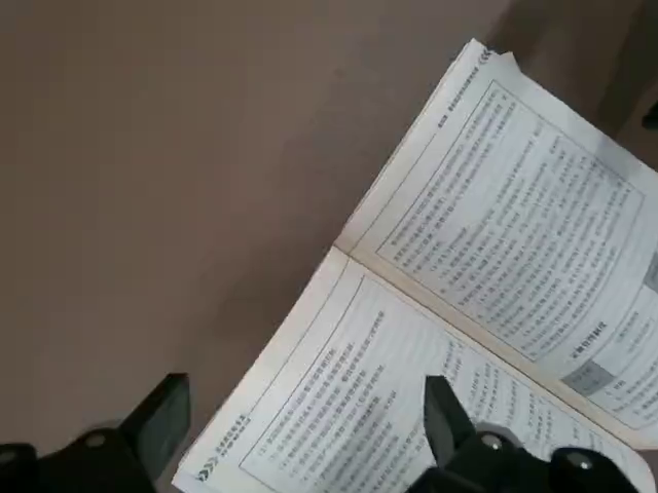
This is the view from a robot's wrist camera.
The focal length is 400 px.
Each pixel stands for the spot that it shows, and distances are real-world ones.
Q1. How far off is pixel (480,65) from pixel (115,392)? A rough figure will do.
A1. 29 centimeters

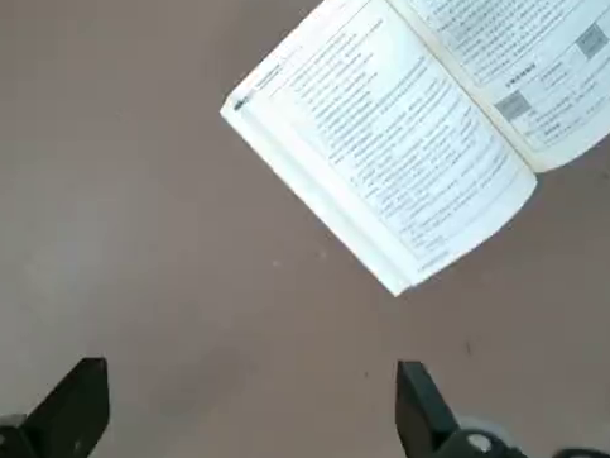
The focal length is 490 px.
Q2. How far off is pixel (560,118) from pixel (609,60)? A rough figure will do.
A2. 6 centimeters

